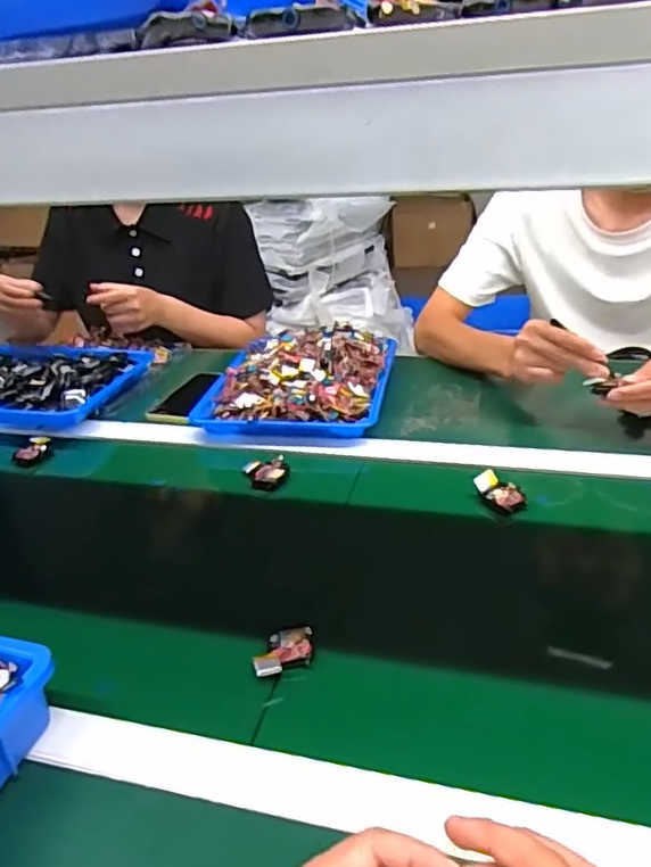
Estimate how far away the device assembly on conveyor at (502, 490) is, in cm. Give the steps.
Edge pixels: (474, 478), (523, 509)
Physical size ≈ 6.2 cm
Size in pixels = √((523 − 474)² + (509 − 478)²) = 58 px
Focal length ≈ 660 px
Distance from the camera = focal length × physical size ÷ size in pixels = 660 × 6.2 ÷ 58 = 70.6 cm
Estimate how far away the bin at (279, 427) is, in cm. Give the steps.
Edge pixels: (188, 419), (390, 375)
Physical size ≈ 30.0 cm
Size in pixels = √((390 − 188)² + (419 − 375)²) = 207 px
Distance from the camera = focal length × physical size ÷ size in pixels = 660 × 30.0 ÷ 207 = 95.7 cm
